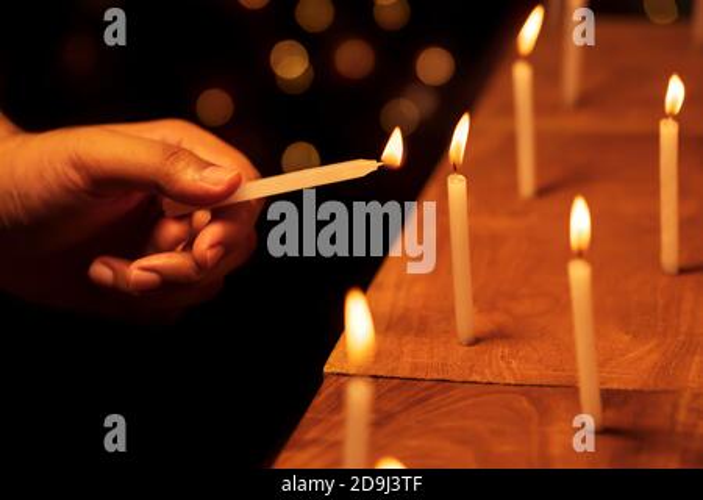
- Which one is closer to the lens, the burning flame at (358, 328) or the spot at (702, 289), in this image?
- That would be the burning flame at (358, 328).
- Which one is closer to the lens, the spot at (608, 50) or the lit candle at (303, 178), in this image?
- That would be the lit candle at (303, 178).
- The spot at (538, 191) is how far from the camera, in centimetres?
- I'd say 99.3cm.
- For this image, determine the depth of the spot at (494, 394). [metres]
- Roughly 0.782m from the viewpoint.
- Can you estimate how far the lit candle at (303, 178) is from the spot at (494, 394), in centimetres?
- Around 13.2cm, point to point.
